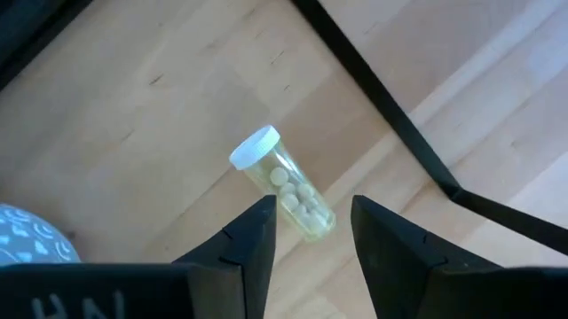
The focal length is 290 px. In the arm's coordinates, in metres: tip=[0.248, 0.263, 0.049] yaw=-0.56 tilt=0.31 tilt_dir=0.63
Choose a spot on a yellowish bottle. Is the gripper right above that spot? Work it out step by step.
Yellowish bottle: at (283, 184)
Going straight down, the gripper lands at: (297, 194)
Error right in the image ≈ -0.008 m
Error up in the image ≈ 0.005 m
Image right, in the arm's axes = (cos(yaw), sin(yaw)) = (cos(-0.56), sin(-0.56)) = (0.847, -0.531)
Image up, in the arm's axes = (-sin(yaw), cos(yaw)) = (0.531, 0.847)
Move = error right · image right + error up · image up = -0.008 · (0.847, -0.531) + 0.005 · (0.531, 0.847) = (-0.004, 0.008) m
Target = tip + move = (0.248, 0.263) + (-0.004, 0.008) = (0.244, 0.271) m
Length of the move = √((-0.004)² + 0.008²) = 0.009 m
Lined up (within 0.02 m)? 0.009 < 0.02, so yes
